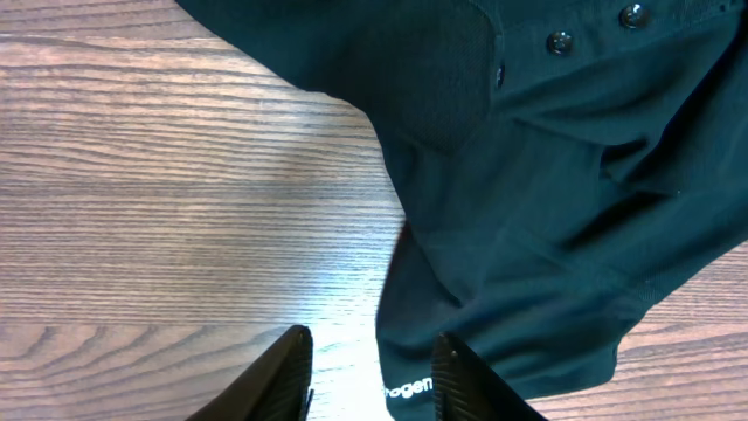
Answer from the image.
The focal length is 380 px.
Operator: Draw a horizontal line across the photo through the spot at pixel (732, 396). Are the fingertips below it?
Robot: No.
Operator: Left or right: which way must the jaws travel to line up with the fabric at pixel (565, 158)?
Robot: Right!
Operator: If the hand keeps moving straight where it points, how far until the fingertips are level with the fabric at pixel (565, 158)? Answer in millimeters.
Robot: 119 millimeters or so.
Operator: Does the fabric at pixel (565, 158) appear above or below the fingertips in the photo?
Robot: In the photo, the fabric at pixel (565, 158) is above the fingertips.
